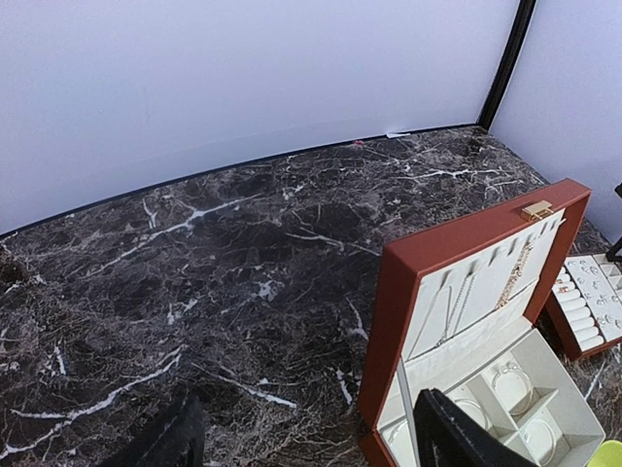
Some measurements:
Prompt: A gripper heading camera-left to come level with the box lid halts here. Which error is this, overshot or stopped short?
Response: overshot

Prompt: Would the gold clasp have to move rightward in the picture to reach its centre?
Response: no

